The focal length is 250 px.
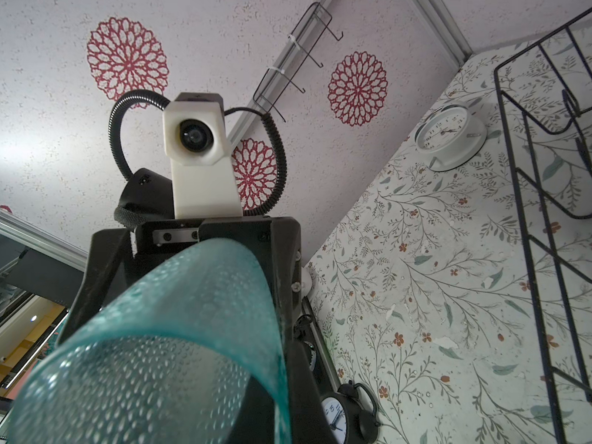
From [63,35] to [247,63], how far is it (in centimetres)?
38.7

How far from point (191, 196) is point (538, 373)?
39.1cm

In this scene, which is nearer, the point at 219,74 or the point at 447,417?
the point at 447,417

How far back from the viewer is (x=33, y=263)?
0.678 meters

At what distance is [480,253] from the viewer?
1.281ft

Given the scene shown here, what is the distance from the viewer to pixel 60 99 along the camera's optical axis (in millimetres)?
522

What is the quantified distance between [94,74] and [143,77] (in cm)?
10.2

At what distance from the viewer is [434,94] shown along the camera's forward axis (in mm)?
730

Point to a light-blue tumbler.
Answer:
(159, 365)

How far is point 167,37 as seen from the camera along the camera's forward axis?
0.530 meters

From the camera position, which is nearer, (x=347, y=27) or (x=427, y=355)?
(x=427, y=355)

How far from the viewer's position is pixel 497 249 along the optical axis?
0.375 metres

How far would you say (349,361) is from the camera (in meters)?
0.470

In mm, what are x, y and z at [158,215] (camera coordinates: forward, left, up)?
(203, 117, 6)

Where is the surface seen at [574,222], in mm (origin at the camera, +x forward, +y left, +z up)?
(325, -341, -1)

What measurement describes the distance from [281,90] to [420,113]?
0.420 m

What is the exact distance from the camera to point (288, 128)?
66.2 centimetres

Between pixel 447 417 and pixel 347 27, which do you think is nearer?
pixel 447 417
